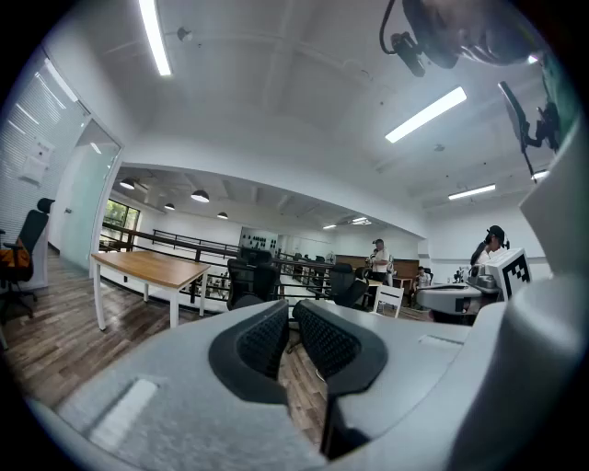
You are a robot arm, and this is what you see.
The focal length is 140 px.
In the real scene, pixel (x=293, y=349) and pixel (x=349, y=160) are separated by 3.61 meters, point to point.
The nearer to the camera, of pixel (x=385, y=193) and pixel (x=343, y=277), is pixel (x=343, y=277).
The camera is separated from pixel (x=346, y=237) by 5.06 meters.
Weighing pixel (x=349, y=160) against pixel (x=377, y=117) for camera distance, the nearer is pixel (x=377, y=117).
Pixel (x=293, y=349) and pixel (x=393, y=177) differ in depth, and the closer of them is pixel (x=293, y=349).
